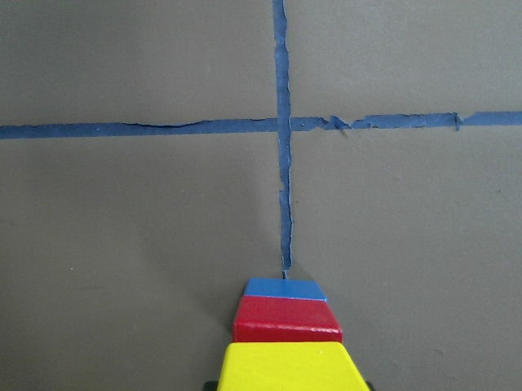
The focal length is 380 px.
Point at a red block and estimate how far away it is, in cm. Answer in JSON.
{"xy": [265, 319], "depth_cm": 18.3}
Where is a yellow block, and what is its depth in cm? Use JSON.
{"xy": [254, 366], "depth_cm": 14.3}
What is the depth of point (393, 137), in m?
0.275
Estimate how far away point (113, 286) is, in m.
0.272
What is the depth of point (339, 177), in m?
0.274
